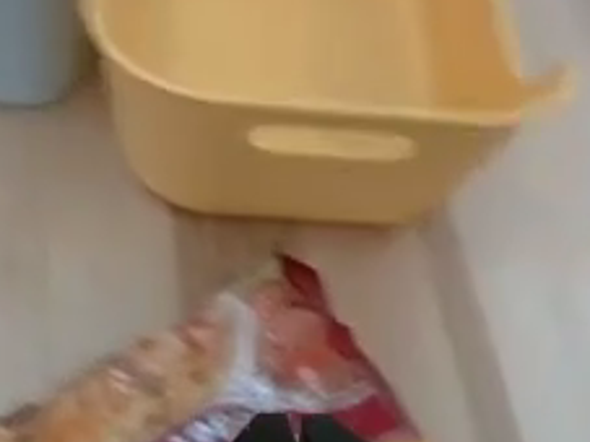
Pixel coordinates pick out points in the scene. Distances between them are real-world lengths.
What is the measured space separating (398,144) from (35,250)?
0.455ft

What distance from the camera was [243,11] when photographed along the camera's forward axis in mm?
369

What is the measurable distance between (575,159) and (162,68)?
18.1 centimetres

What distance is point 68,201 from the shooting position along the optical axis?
32.3 centimetres

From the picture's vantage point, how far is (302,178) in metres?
0.286

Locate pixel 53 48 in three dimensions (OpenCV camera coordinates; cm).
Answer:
(-8.9, -6.3, 30.8)

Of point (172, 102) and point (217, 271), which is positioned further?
point (217, 271)

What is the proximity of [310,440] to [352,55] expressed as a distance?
0.940ft

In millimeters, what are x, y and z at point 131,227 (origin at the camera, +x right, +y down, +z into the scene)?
(-64, 3, 322)

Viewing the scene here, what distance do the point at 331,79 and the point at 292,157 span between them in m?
0.091

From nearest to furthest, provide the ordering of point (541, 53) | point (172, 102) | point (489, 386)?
point (172, 102) < point (489, 386) < point (541, 53)

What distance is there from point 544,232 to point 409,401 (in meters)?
0.102

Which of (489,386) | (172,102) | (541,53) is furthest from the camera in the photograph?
(541,53)

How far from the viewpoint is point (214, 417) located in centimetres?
24.1

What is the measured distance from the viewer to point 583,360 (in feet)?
1.052

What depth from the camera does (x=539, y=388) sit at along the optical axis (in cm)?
30.9

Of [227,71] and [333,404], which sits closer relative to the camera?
[333,404]

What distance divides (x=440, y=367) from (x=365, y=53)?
139 mm

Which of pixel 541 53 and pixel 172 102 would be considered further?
pixel 541 53

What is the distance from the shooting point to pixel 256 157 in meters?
0.272

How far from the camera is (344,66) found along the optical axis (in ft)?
1.182

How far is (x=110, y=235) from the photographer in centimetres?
31.8

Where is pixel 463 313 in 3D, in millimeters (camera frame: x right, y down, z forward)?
(62, 35, 319)
